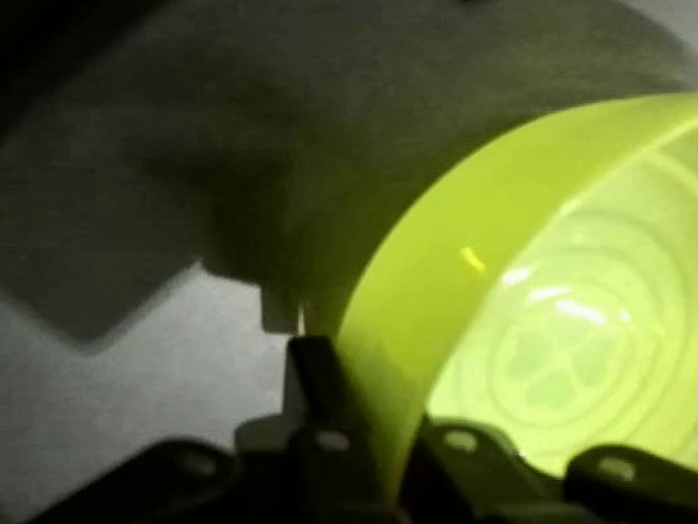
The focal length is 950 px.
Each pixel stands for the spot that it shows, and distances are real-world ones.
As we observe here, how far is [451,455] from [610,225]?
0.08m

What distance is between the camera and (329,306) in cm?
20.4

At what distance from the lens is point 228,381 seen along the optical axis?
0.681 feet

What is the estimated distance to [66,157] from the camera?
7.32 inches

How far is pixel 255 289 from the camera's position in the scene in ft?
0.66

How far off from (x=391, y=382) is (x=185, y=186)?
71 millimetres

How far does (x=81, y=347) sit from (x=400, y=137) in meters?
0.08

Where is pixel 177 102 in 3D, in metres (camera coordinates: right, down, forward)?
(-0.034, -0.031, 0.185)

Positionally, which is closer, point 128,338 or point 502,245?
point 502,245

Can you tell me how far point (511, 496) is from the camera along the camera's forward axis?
4.62 inches

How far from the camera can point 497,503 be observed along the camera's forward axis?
113mm

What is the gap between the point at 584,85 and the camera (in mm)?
195

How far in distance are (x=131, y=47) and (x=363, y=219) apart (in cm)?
5.8

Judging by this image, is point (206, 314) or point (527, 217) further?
point (206, 314)

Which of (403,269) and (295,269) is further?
(295,269)

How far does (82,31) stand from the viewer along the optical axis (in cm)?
17.8

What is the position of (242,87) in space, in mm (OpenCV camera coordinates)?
(-21, -34, 186)

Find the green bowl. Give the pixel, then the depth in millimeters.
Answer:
(693,317), 203 millimeters
